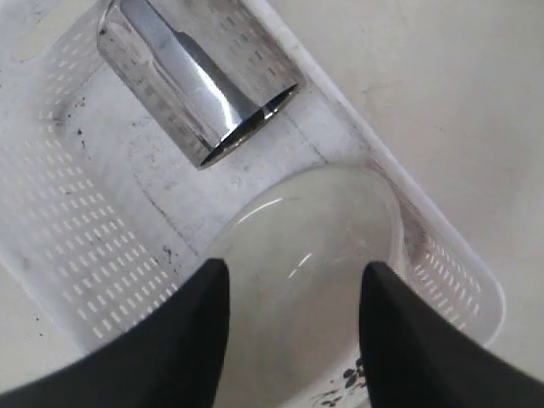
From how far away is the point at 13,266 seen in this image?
20.0 centimetres

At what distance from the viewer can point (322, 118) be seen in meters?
0.252

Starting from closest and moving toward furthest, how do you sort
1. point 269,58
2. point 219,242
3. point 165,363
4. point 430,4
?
point 165,363
point 269,58
point 430,4
point 219,242

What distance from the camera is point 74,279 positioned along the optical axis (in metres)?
0.223

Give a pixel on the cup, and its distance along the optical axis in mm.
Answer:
(192, 85), 201 mm

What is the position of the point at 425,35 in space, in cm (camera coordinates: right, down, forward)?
(7.8, -8.5, 24.0)

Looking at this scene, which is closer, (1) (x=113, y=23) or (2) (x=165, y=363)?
(2) (x=165, y=363)

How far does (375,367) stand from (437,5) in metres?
0.198

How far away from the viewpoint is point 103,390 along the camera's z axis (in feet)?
0.207

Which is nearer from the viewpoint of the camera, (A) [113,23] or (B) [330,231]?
(A) [113,23]

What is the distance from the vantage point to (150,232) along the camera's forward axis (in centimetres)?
28.0

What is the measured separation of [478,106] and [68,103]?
22.2cm

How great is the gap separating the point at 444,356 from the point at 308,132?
0.189 metres

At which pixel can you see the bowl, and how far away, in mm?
[302, 262], 251 mm

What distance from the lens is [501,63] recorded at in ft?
0.774

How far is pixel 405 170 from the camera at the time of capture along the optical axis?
0.824ft

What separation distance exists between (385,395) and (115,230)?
208 millimetres

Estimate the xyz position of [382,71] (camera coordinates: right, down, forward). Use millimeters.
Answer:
(57, -68, 245)

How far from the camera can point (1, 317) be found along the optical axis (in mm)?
306
